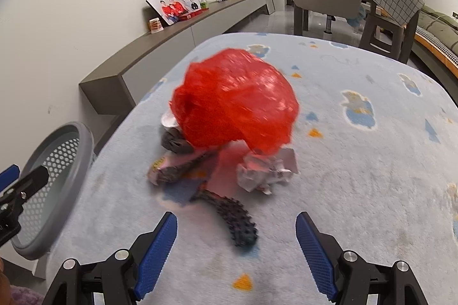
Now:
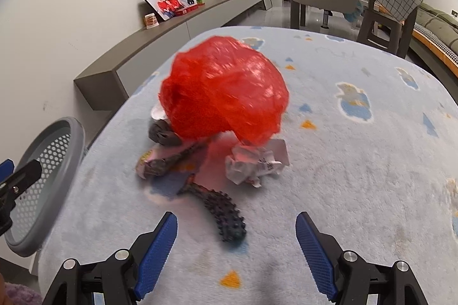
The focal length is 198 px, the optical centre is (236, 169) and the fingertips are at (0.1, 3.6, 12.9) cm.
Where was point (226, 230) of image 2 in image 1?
[239, 235]
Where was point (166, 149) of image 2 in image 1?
[179, 157]
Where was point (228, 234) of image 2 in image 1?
[241, 239]
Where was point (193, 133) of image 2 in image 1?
[206, 142]
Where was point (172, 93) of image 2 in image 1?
[184, 102]
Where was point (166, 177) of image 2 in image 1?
[178, 184]
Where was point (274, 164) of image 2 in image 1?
[283, 172]
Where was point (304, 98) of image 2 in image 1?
[310, 106]
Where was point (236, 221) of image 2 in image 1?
[248, 226]
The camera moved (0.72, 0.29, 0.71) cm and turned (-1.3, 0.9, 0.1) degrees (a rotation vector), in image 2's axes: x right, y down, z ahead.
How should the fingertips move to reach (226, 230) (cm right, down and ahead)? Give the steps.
Same point in image 1: (239, 235)
Lens distortion: small
With the camera's turn undone = (239, 235) rotated by (1.3, -0.9, -0.1) degrees = (236, 230)
Shift in x = 236 - 226 = 10 px
Pixels from centre = 236 - 236 = 0 px
Depth = (focal length * move right - pixels from centre * move ahead) / shift = (198 * 0.72 - 0 * 0.71) / 10 = (142.56 - 0) / 10 = 142.56 / 10 = 14.3 cm
Right of the camera = (x - centre x) * depth / focal length = (226 - 236) * 14.3 / 198 = -0.7 cm
Down from the camera = (y - centre y) * depth / focal length = (230 - 169) * 14.3 / 198 = 4.4 cm
Offset = (right, down, depth) - fingertips = (-0.7, 4.4, 14.3) - (0.1, 3.6, 12.9) = (-0.8, 0.8, 1.4) cm
Would the fingertips close on that exact spot? maybe
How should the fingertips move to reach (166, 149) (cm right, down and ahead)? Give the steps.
Same point in image 1: (179, 157)
Lens distortion: small
With the camera's turn undone = (179, 157) rotated by (1.3, -0.9, -0.1) degrees = (175, 153)
Shift in x = 175 - 166 = 9 px, too small to triangulate
Estimated depth: about 17.3 cm
Right of the camera: about -6.4 cm
Down from the camera: about -1.9 cm
Offset = (right, down, depth) - fingertips = (-6.4, -1.9, 17.3) - (0.1, 3.6, 12.9) = (-6.5, -5.5, 4.4) cm
Would the fingertips close on that exact spot? no
